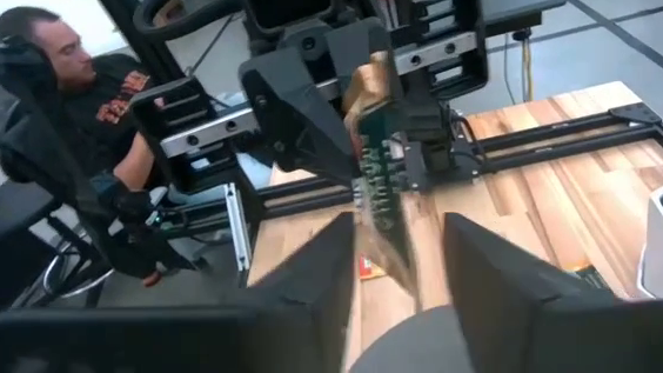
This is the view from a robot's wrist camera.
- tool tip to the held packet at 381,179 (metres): 0.019
